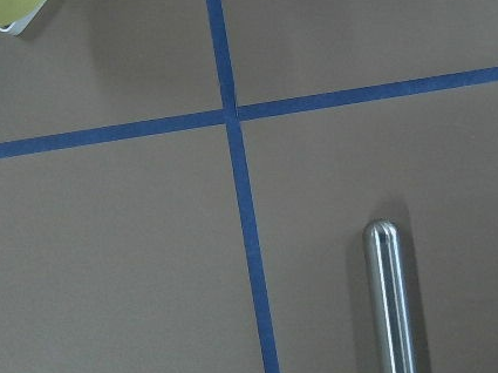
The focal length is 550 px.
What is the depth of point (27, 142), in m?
0.352
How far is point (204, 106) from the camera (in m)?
0.359
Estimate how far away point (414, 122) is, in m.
0.369
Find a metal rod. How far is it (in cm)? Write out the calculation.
Position in the image: (381, 234)
Endpoints: (374, 315), (408, 311)
Size in the image = sqrt((408 - 374)^2 + (315 - 311)^2) = 34 px
Actual size ≈ 2.2 cm
Depth = focal length * actual size / size in the image = 550 * 2.2 / 34 = 35.6 cm
